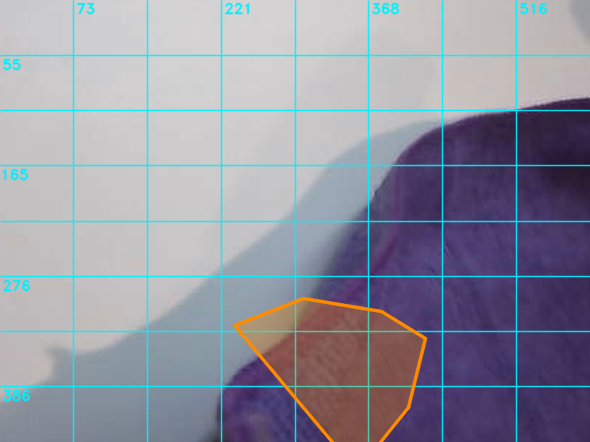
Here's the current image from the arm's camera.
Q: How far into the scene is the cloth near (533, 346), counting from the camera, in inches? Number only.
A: 8.6
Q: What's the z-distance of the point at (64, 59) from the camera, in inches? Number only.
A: 6.5
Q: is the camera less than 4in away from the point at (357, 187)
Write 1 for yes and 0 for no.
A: 0
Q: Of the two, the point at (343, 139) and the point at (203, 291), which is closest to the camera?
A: point at (203, 291)
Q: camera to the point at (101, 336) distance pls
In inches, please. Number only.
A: 6.2
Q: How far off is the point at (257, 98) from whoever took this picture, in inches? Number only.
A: 7.5
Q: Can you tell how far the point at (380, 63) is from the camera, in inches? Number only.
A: 8.6
